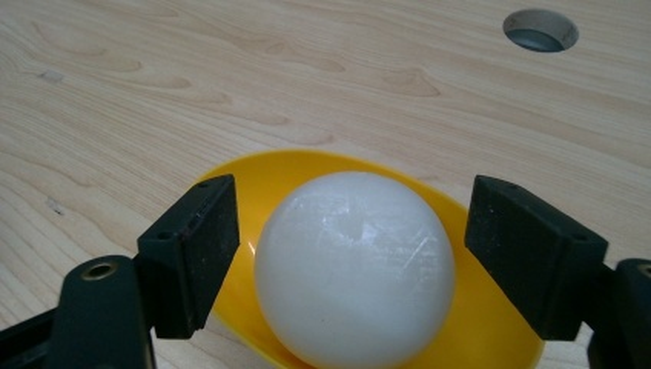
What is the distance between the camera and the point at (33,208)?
about 19.9 centimetres

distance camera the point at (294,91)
about 23.0 centimetres

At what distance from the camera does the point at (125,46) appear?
about 27.1 centimetres

